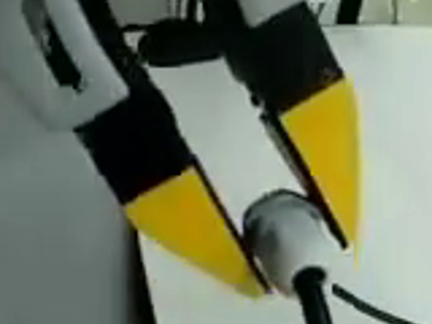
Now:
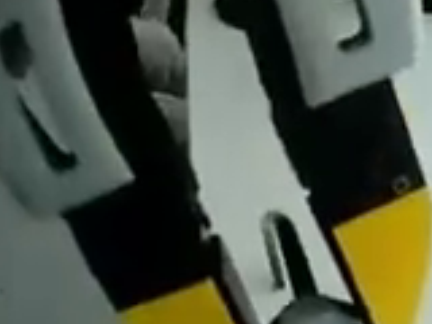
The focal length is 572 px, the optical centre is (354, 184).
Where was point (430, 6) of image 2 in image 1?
[346, 15]
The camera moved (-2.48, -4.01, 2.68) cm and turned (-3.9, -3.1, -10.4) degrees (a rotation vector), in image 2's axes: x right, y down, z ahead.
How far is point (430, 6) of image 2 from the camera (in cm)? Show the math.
In image 1: (346, 15)
Lens distortion: too large to triangulate
Estimated depth ≈ 78.5 cm
